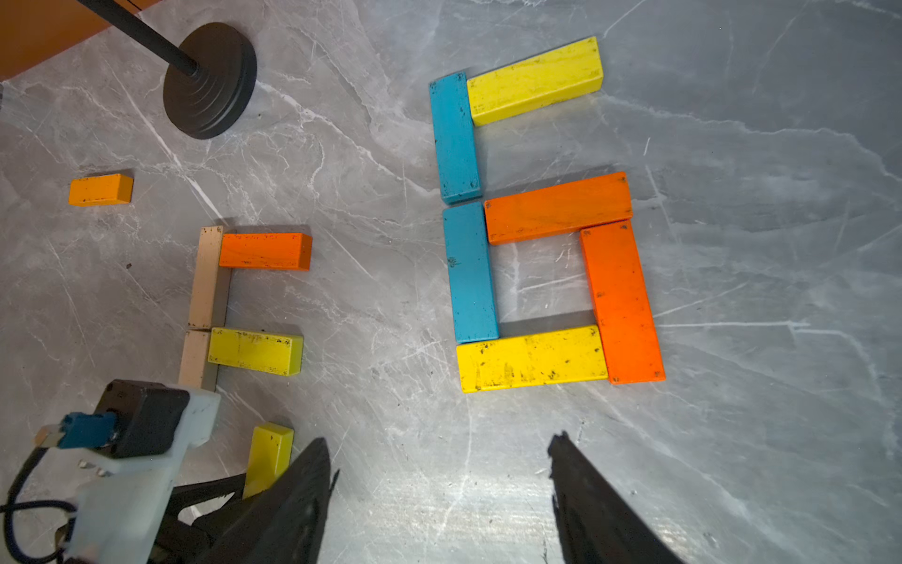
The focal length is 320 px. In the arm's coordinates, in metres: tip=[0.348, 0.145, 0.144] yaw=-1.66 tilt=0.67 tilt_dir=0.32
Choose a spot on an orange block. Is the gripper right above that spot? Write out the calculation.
Orange block: at (265, 250)
Where the gripper would land: (498, 386)
Error right in the picture ≈ -0.202 m
Error up in the picture ≈ 0.096 m
Picture right, in the arm's axes = (cos(yaw), sin(yaw)) = (cos(-1.66), sin(-1.66)) = (-0.089, -0.996)
Picture up, in the arm's axes = (-sin(yaw), cos(yaw)) = (0.996, -0.089)
Move = error right × picture right + error up × picture up = -0.202 × (-0.089, -0.996) + 0.096 × (0.996, -0.089) = (0.114, 0.193) m
Goal = tip + move = (0.348, 0.145) + (0.114, 0.193) = (0.462, 0.338) m
Distance to move = √(0.114² + 0.193²) = 0.224 m
Lined up (within 0.02 m)? 0.224 ≥ 0.02, so no
